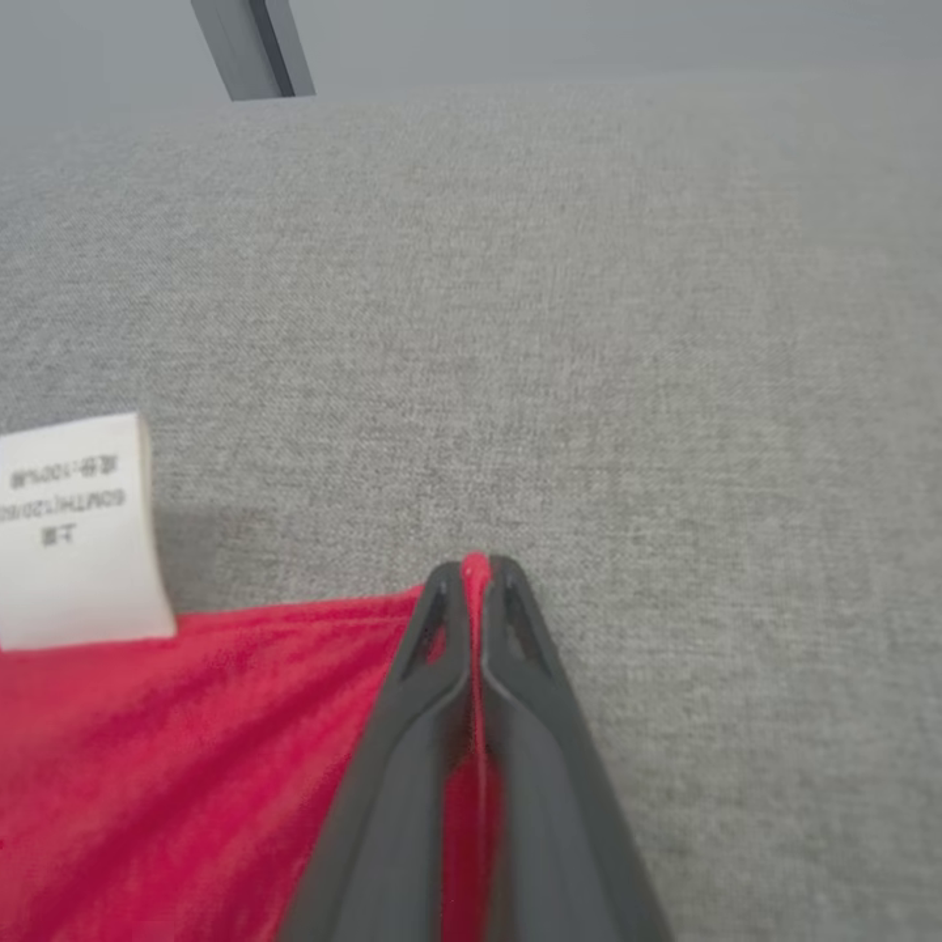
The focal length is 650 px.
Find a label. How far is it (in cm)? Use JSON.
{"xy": [75, 586], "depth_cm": 8.7}
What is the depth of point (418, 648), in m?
0.082
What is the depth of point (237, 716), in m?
0.088
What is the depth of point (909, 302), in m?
0.118
